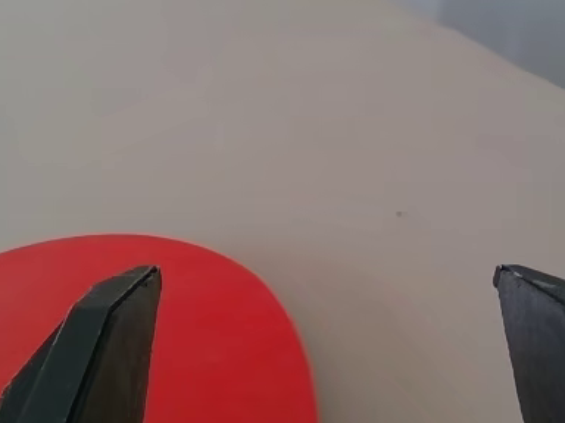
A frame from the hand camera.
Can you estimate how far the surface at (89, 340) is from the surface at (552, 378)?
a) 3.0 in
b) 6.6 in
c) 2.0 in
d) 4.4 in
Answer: a
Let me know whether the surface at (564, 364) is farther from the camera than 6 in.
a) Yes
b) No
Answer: b
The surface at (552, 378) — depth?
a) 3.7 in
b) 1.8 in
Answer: a
